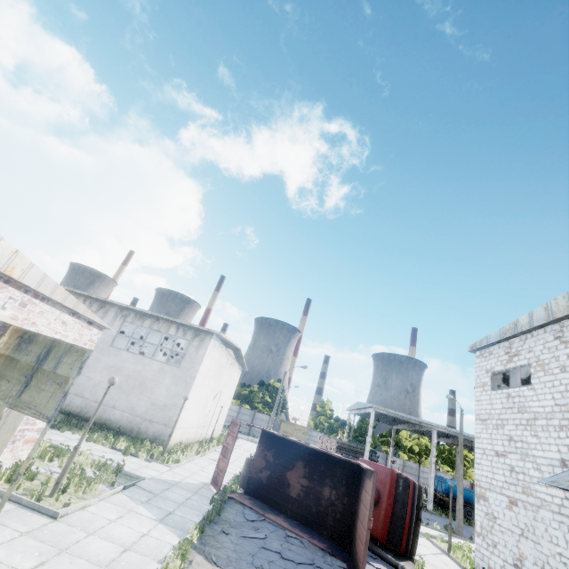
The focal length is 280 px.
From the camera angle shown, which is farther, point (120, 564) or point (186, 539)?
point (186, 539)

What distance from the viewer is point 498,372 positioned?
15.7 metres

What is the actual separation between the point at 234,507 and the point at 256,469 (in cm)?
239

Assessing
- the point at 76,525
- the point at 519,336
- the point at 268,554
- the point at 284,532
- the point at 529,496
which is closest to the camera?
the point at 76,525

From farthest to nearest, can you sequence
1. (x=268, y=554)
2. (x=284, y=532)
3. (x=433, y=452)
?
(x=433, y=452), (x=284, y=532), (x=268, y=554)

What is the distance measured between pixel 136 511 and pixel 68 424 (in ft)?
32.0

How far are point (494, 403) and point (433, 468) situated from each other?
20.9 m

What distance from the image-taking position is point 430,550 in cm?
1505

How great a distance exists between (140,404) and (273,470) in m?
10.7

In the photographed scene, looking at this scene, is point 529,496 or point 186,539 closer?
point 186,539

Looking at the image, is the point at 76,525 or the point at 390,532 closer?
the point at 76,525

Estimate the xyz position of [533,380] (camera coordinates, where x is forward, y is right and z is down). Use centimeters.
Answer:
(1319, 1156, 443)

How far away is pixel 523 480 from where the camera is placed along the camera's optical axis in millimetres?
12359

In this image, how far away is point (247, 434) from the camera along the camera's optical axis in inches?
1848

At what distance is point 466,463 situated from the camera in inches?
2179

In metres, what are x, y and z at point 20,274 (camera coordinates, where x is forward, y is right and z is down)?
(7.49, -6.94, -0.27)

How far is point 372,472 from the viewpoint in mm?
10203

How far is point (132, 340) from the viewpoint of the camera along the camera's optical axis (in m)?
37.5

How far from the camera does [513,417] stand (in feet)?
45.2

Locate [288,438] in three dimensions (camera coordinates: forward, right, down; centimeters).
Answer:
(1302, 18, 706)

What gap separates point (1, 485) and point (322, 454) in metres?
11.3

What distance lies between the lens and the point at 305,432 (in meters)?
55.5

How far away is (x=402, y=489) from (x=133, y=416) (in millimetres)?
16527
